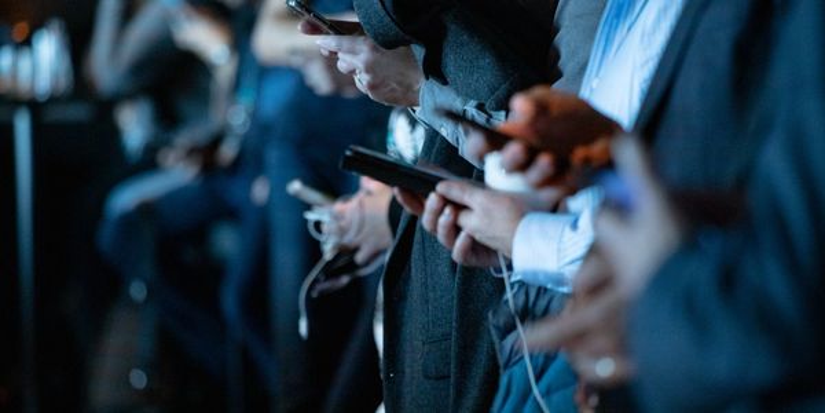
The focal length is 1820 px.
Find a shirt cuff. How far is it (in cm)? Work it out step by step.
Pixel: (539, 241)
Edges: (520, 271), (558, 214)
Span in pixels = √((558 - 520)² + (271 - 214)²) = 69 px
Actual span ≈ 7.5 cm
Distance = focal length × actual span / span in pixels = 1820 × 7.5 / 69 = 197.8 cm
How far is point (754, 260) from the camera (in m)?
1.530
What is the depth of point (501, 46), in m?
2.156
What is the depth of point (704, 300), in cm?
153.4
